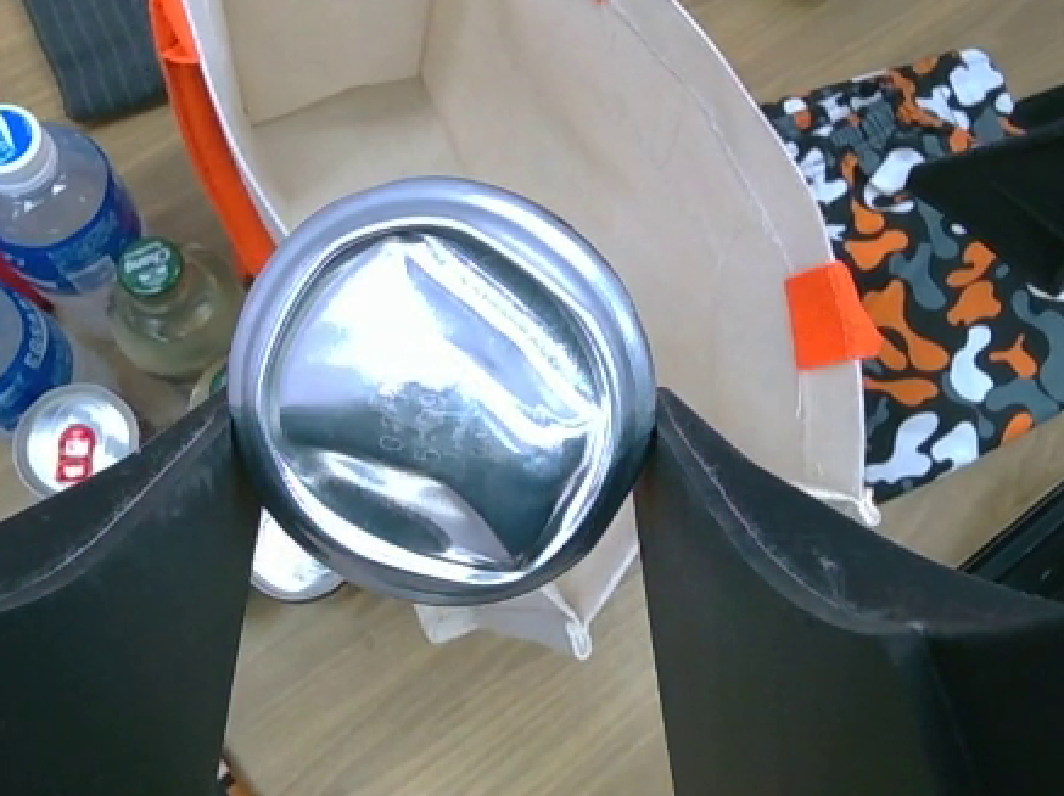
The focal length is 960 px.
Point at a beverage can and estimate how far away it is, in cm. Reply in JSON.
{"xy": [76, 429], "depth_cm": 40.9}
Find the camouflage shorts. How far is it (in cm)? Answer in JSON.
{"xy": [984, 356], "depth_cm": 60.9}
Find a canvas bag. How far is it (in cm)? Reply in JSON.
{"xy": [439, 15], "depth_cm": 53.3}
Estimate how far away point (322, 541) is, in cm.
12.1
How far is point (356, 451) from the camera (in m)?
0.119
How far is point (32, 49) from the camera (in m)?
0.597
